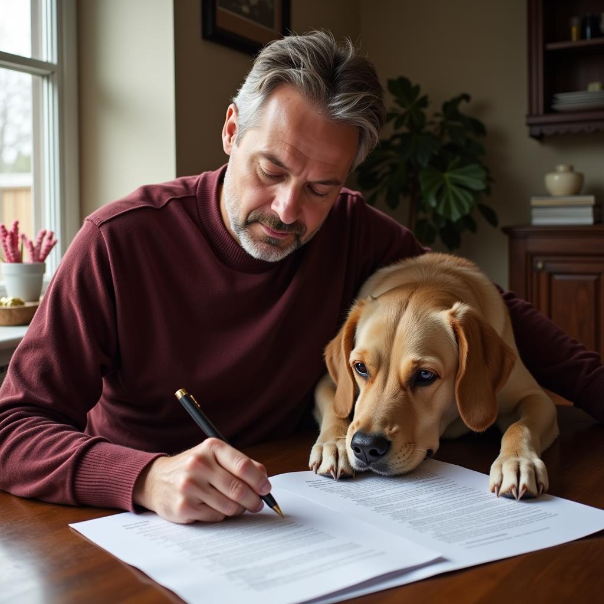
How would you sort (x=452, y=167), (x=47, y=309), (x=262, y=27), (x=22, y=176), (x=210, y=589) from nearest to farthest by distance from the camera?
1. (x=210, y=589)
2. (x=47, y=309)
3. (x=22, y=176)
4. (x=262, y=27)
5. (x=452, y=167)

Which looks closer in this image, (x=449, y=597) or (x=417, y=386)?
(x=449, y=597)

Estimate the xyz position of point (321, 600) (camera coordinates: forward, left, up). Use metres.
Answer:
(0.68, -0.02, -0.29)

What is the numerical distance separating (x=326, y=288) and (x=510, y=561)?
31.8 inches

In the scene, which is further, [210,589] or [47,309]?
[47,309]

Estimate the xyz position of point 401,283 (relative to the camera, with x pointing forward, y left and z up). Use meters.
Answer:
(1.45, -0.21, 0.04)

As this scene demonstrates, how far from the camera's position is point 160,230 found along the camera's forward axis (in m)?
1.31

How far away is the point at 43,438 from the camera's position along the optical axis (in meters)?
1.01

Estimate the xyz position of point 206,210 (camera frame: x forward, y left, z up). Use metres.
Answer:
(1.39, 0.19, 0.18)

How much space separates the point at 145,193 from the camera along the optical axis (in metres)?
1.38

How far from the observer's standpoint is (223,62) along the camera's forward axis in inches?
111

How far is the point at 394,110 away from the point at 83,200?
191 centimetres

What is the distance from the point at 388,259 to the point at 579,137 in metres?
2.61

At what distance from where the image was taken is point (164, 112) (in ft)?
8.40

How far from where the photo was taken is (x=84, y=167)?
8.68 ft

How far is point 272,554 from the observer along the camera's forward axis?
0.76 m

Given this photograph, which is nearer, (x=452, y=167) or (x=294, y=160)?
(x=294, y=160)

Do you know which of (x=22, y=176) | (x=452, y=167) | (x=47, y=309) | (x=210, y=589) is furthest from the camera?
(x=452, y=167)

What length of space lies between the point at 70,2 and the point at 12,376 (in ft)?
6.26

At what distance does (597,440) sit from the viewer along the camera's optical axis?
4.11ft

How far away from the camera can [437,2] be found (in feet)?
13.2

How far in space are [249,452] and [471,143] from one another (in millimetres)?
2944

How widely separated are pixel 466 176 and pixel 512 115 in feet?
2.12
